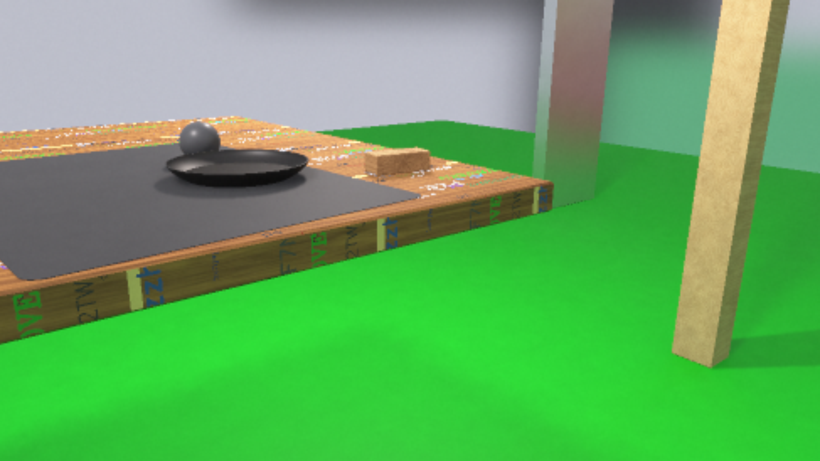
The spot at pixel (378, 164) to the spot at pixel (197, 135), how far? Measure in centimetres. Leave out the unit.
20
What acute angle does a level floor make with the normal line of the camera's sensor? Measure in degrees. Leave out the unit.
16
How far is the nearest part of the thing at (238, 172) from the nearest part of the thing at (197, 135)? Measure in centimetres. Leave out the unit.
1
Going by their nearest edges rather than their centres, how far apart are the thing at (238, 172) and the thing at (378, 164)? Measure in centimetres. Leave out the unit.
6
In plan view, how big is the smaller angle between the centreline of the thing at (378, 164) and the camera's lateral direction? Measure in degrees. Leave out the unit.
31
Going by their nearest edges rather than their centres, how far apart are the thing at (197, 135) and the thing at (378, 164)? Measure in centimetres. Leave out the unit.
16
